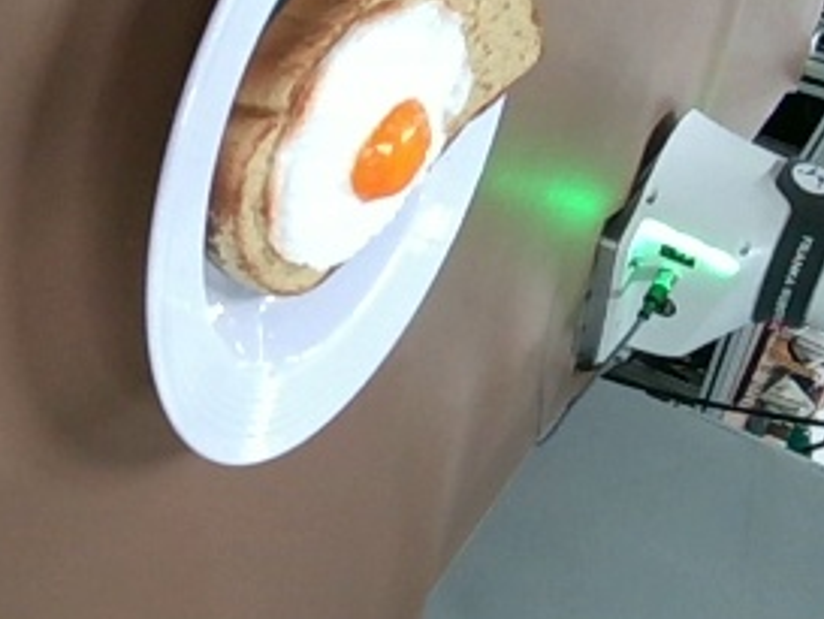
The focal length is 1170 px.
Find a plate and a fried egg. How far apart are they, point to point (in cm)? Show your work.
Plate: pixel (255, 372), depth ≈ 38.3 cm
Fried egg: pixel (387, 95), depth ≈ 34.8 cm
Difference in the image plane ≈ 9.3 cm
Depth difference = 38.3 - 34.8 = 3.5 cm
Total distance = √(difference in the image plane² + depth difference²) = √(9.3² + 3.5²) = 9.9 cm
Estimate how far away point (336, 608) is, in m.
0.651
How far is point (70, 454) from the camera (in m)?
0.354
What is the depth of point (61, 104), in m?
0.288
